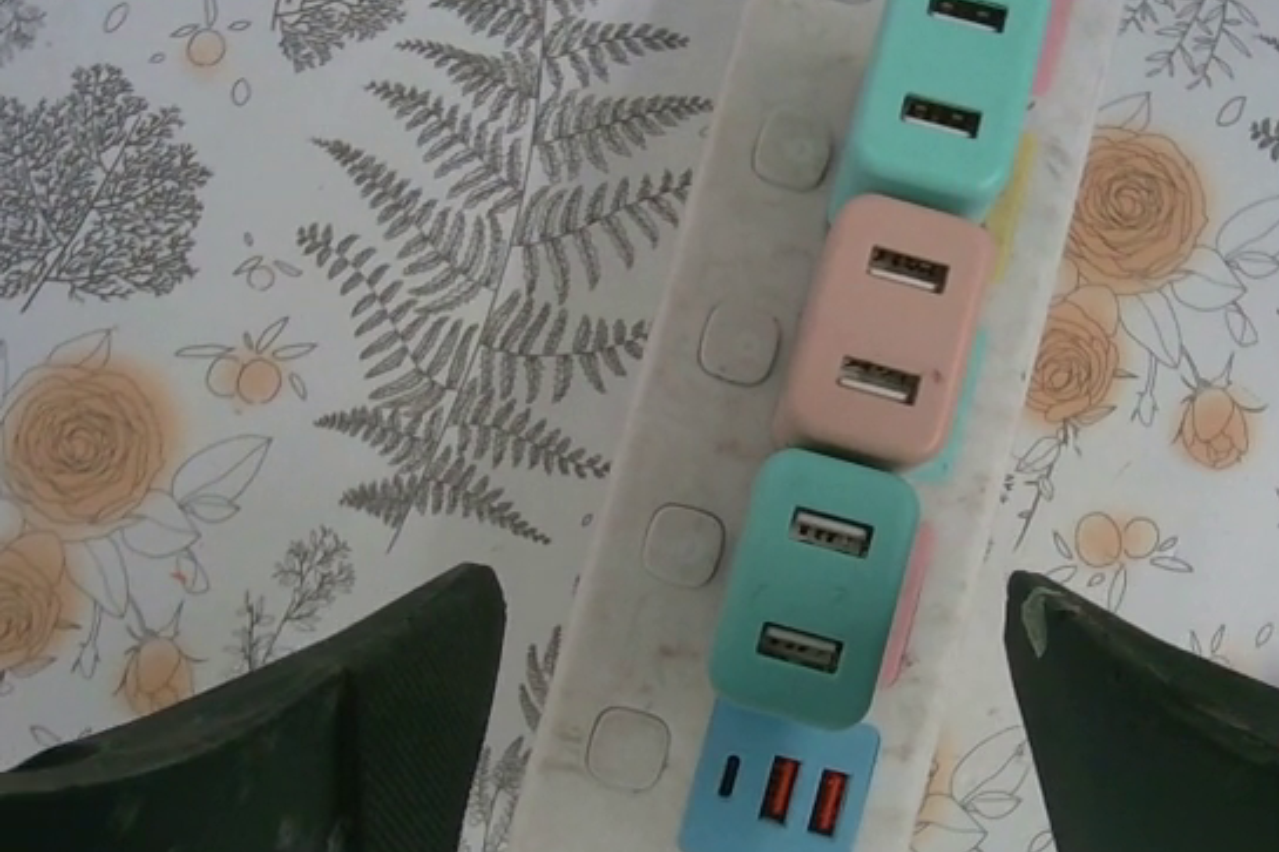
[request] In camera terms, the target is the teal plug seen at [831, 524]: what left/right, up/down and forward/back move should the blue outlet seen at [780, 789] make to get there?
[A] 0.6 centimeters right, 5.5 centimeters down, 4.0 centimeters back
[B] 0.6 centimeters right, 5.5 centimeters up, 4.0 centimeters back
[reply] B
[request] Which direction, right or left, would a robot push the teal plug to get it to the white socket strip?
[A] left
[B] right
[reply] A
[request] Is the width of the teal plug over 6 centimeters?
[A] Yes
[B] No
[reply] B
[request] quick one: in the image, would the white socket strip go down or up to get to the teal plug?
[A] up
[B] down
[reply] A
